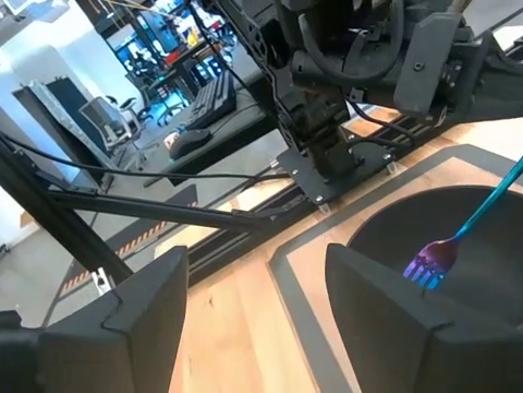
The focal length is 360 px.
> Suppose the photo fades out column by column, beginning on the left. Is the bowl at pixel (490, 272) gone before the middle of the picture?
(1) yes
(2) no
2
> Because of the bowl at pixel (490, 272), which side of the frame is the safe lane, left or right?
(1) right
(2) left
2
